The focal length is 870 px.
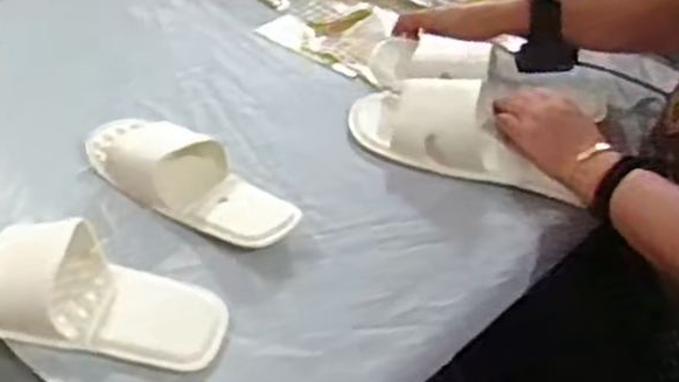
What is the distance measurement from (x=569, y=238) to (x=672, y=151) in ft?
0.43

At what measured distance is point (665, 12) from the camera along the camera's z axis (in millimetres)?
1003

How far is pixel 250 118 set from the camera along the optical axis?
0.91m

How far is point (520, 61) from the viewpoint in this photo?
1.03 metres

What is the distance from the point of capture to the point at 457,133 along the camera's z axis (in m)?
0.86

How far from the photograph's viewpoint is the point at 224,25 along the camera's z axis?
1033mm

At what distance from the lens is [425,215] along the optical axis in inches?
33.42

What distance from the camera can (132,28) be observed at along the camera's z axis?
1.01 m

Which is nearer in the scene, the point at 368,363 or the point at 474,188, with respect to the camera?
the point at 368,363

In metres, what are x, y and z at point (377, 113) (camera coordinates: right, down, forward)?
(0.039, -0.080, 0.898)

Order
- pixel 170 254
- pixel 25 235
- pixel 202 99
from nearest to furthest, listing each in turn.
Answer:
pixel 25 235 → pixel 170 254 → pixel 202 99

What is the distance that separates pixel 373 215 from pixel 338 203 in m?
0.04

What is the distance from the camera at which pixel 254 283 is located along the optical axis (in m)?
0.73

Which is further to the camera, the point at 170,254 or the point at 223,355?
the point at 170,254

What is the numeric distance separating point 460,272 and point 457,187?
0.296ft

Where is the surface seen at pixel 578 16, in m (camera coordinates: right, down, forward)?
(0.307, -0.225, 1.132)

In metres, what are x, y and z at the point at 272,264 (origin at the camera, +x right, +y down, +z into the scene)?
(-0.056, 0.061, 0.728)

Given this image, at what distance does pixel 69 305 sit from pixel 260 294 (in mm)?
157

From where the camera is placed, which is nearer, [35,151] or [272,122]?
[35,151]

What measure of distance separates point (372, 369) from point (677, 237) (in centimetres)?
28.5

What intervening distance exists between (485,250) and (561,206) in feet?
0.29

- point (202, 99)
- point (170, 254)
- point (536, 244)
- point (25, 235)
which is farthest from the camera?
point (202, 99)

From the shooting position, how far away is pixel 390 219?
835 millimetres
